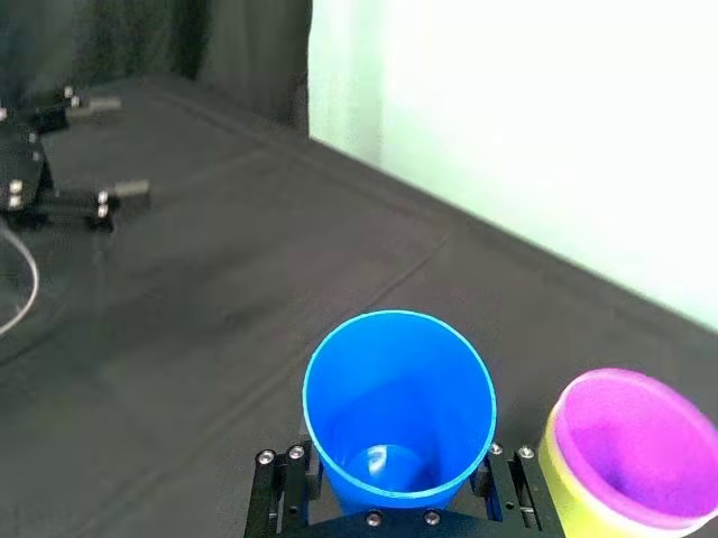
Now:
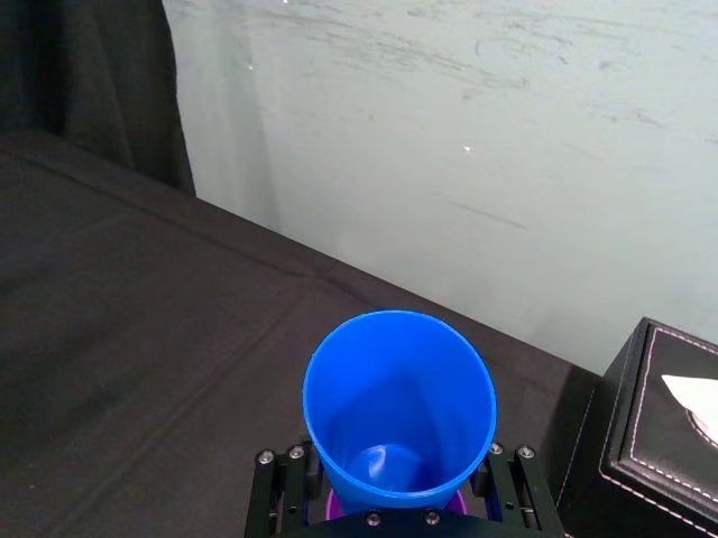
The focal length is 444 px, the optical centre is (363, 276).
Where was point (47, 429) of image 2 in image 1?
[204, 332]
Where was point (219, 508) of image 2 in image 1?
hidden
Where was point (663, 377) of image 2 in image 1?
out of view
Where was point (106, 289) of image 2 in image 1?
[248, 216]
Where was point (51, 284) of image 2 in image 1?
[197, 206]
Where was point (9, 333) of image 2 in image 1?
[163, 243]
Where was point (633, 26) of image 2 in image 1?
out of view
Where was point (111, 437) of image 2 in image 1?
[264, 348]
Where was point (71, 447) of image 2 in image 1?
[227, 351]
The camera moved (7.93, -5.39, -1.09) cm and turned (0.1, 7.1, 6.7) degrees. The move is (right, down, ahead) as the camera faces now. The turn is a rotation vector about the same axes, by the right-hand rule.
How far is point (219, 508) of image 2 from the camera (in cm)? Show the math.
Match in image 1: hidden, so can't triangulate
Estimated depth ≈ 28.4 cm
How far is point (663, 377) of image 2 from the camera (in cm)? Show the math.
Match in image 1: out of view, so can't triangulate
Estimated depth ≈ 25.2 cm
